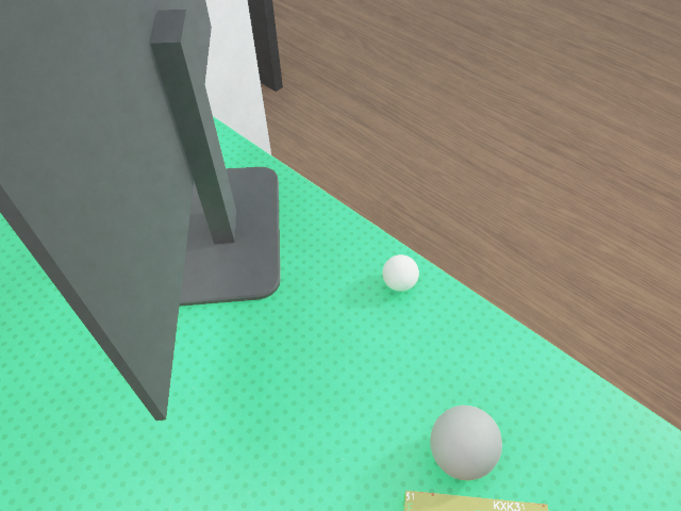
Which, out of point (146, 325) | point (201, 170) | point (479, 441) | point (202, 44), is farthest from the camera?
point (202, 44)

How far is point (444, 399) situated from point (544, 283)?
135.8cm

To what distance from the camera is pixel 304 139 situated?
2.265m

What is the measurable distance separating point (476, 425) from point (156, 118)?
0.389 m

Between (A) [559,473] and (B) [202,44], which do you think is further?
(B) [202,44]

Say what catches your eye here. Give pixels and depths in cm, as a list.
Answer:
- monitor (106, 163): 36.5 cm
- ball (400, 273): 62.4 cm

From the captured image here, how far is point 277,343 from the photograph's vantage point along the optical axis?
2.023 ft

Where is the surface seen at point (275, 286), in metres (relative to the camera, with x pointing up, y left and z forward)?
(-0.037, 0.076, 0.653)

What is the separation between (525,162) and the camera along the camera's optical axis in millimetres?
2166

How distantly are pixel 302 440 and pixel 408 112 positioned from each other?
2.018 meters

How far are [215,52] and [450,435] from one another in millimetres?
1443

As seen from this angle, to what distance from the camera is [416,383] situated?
0.582 metres

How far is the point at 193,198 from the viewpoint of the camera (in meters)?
0.743

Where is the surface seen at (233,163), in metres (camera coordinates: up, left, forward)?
(0.131, 0.151, 0.798)

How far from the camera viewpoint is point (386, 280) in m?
0.636

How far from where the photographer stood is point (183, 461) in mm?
540

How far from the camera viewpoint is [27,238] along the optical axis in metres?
0.271
